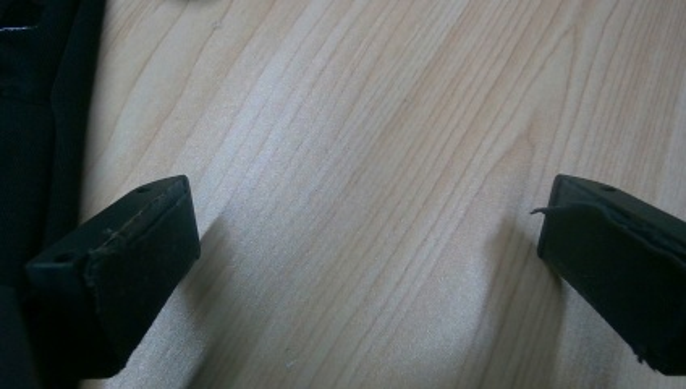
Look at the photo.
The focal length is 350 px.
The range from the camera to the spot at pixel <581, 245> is eight centimetres.
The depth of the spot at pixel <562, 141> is eleven centimetres.
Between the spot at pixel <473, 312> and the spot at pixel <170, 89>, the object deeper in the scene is the spot at pixel <170, 89>.
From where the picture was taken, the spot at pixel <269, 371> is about nine centimetres away.
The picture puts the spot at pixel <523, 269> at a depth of ten centimetres.
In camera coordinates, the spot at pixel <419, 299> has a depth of ten centimetres.
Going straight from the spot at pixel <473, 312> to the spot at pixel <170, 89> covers twelve centimetres.
